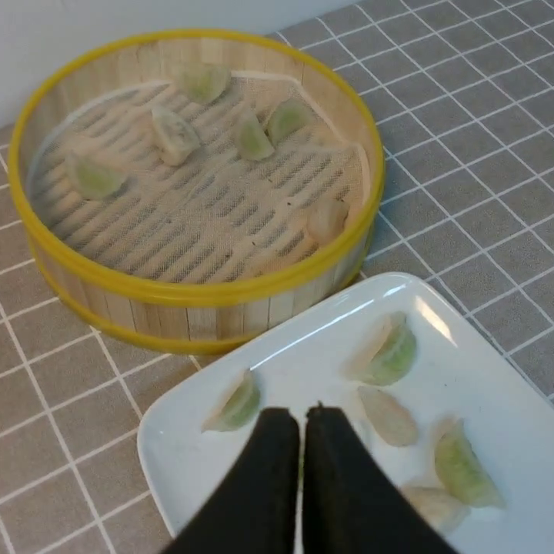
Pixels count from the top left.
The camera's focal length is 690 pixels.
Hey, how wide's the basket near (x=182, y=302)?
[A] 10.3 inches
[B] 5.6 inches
A
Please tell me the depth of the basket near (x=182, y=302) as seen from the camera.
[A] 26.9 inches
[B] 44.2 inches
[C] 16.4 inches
C
